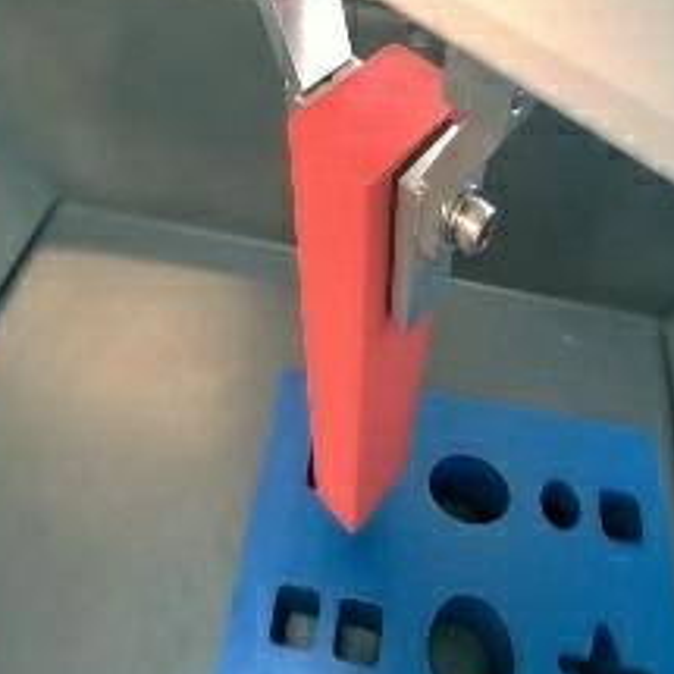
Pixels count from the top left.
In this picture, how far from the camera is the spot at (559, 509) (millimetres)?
282 mm
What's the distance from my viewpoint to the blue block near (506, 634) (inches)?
9.5 in
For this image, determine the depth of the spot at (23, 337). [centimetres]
39.0 cm
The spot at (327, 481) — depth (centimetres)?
20.9 cm
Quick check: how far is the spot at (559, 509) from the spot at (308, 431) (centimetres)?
15.3 cm
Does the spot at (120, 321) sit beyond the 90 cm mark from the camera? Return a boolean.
False
